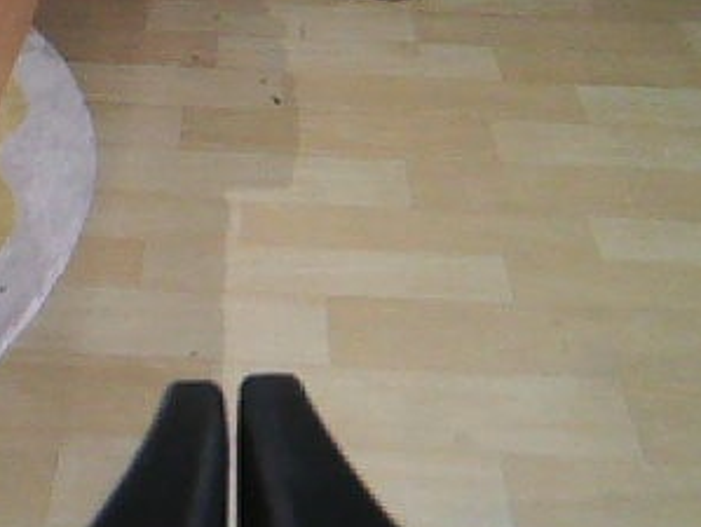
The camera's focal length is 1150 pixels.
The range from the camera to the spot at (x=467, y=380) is 1.34 m.
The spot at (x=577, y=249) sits 1.56 m from the camera.
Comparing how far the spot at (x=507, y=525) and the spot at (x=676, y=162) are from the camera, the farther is the spot at (x=676, y=162).
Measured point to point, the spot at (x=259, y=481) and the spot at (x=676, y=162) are 1.70 m apart.
